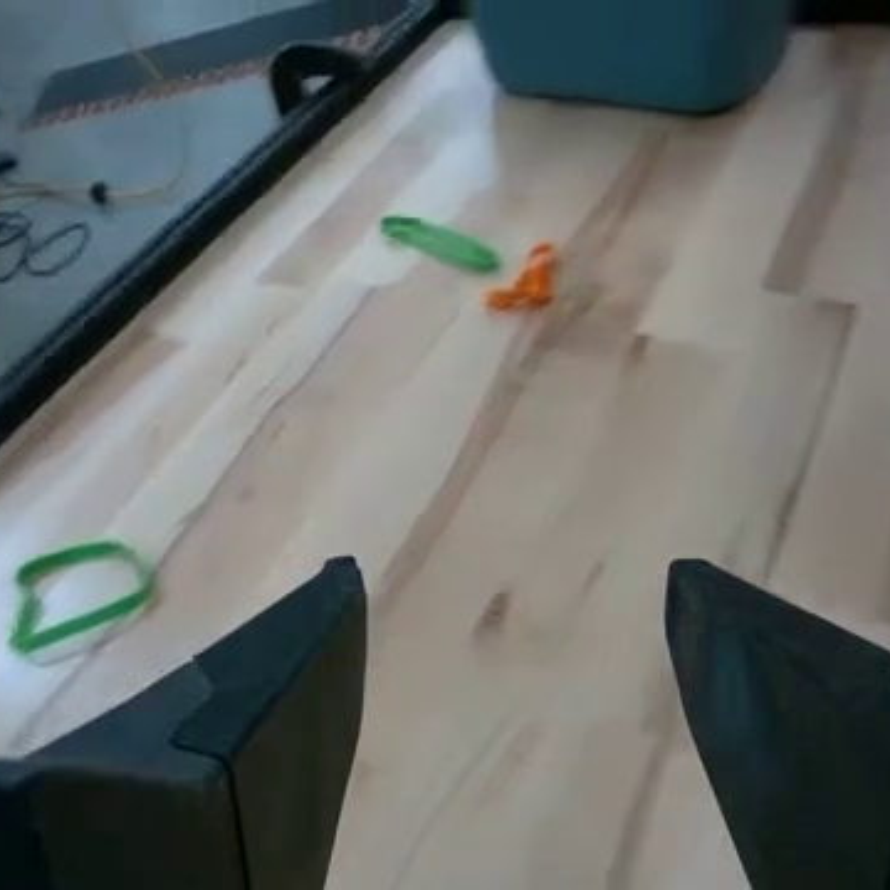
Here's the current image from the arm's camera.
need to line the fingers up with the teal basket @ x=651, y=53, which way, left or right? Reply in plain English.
In the photo, the teal basket @ x=651, y=53 is found to the right of the gripper.

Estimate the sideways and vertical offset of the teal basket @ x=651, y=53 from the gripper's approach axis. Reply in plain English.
The alignment correction needed for the teal basket @ x=651, y=53 in the gripper frame is 10.6 centimeters to the right and 11.5 centimeters up.

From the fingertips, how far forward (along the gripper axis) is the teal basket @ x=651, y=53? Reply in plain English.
To be level with the teal basket @ x=651, y=53, the gripper must still advance 41.2 centimeters.

